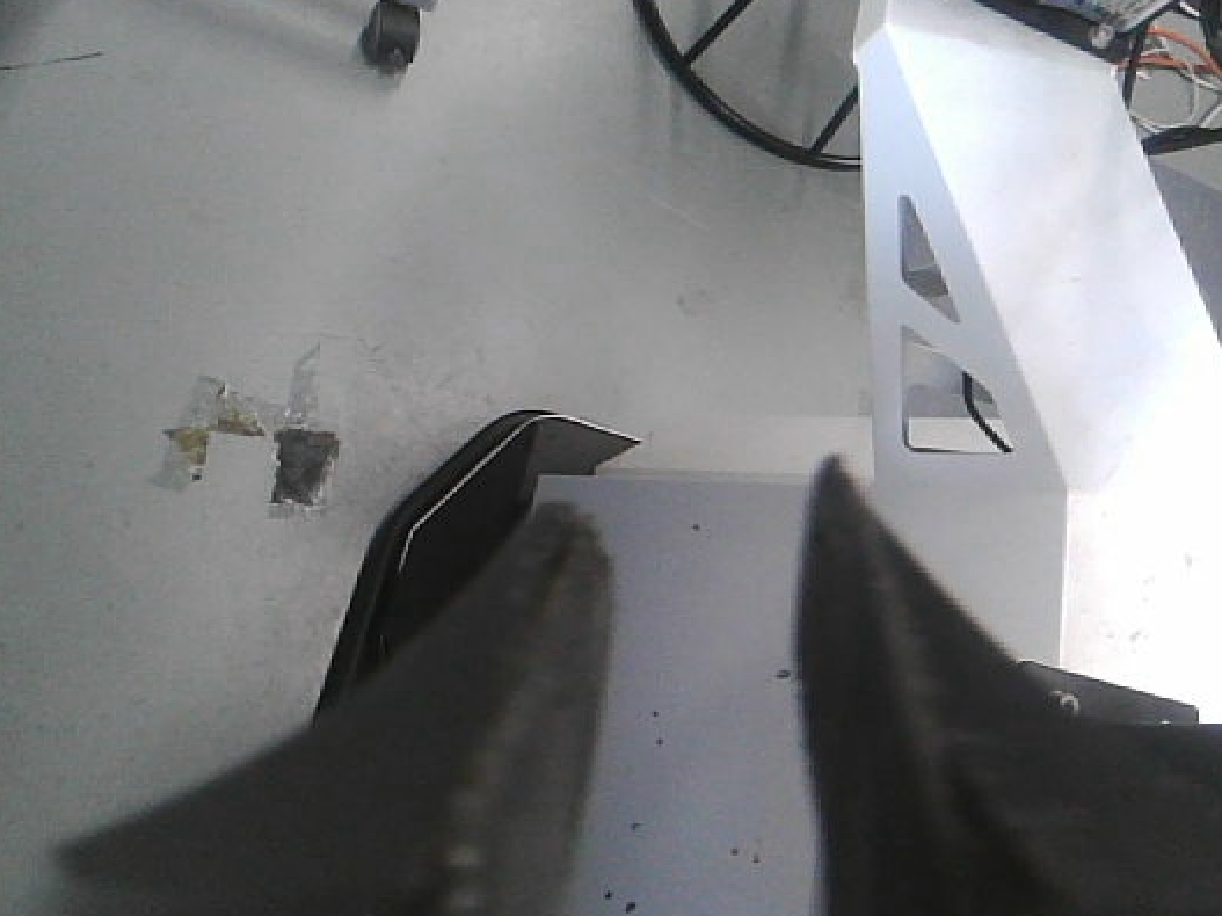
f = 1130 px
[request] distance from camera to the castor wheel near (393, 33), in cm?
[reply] 110.5 cm or so.
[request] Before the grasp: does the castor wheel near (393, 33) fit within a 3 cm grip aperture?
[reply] no
